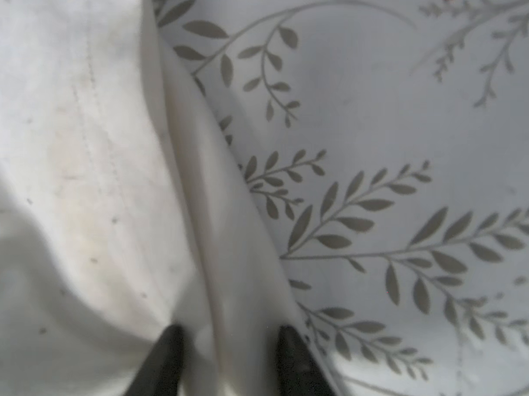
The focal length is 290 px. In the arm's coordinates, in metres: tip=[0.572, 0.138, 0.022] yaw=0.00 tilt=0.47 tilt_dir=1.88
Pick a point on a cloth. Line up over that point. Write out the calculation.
Cloth: at (45, 220)
Going straight down, the gripper lands at: (229, 342)
Gap right in the image ~ -0.054 m
Gap up in the image ~ 0.038 m
Image right, in the arm's axes = (cos(yaw), sin(yaw)) = (cos(0.00), sin(0.00)) = (1.000, 0.000)
Image up, in the arm's axes = (-sin(yaw), cos(yaw)) = (0.000, 1.000)
Move = gap right * image right + gap up * image up = -0.054 * (1.000, 0.000) + 0.038 * (0.000, 1.000) = (-0.054, 0.038) m
Goal = tip + move = (0.572, 0.138) + (-0.054, 0.038) = (0.518, 0.176) m
Distance to move = sqrt((-0.054)**2 + 0.038**2) = 0.066 m
Lined up before the move (within 0.02 m)? 0.066 >= 0.02, so no
